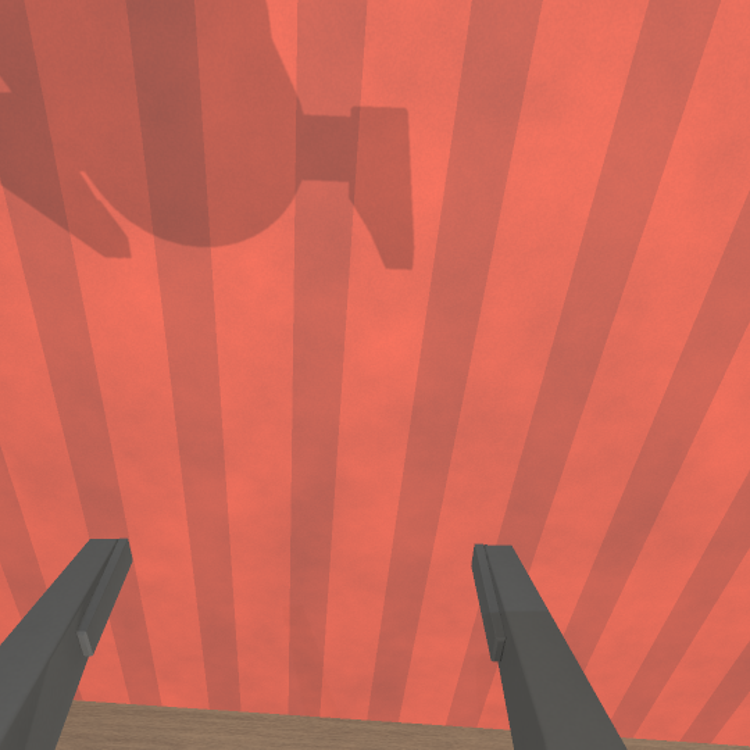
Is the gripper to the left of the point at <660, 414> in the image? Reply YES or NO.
YES.
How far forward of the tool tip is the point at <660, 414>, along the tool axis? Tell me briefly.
Close to 9.6 cm.
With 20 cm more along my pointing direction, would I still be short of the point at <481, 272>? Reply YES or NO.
NO.
